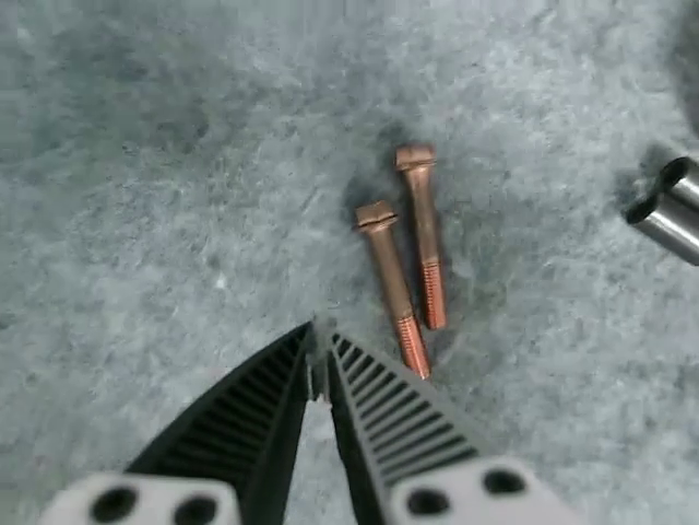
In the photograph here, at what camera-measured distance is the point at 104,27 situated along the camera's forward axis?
193mm

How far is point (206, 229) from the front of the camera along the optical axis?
196mm

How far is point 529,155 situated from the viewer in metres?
0.205

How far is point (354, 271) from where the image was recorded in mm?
201

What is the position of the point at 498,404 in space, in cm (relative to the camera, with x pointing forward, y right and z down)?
(20.7, 6.3, 5.9)

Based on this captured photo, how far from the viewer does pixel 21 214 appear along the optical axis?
0.192 metres

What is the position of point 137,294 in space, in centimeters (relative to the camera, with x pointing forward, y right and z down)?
(19.4, -8.3, 1.3)

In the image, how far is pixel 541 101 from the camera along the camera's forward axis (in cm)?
20.5

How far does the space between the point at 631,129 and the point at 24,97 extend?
246mm

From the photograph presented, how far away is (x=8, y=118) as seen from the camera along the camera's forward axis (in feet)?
0.628

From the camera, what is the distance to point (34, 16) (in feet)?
0.627

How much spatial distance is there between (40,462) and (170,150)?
13.2 centimetres

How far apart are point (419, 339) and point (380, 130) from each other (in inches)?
3.39

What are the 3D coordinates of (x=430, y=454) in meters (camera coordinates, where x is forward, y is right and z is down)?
(0.081, 0.014, 0.031)

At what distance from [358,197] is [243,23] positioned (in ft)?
0.270

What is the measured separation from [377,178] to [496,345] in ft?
0.279

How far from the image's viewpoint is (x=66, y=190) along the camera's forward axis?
0.193m

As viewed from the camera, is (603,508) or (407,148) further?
(603,508)

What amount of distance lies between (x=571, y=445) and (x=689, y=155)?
0.133m
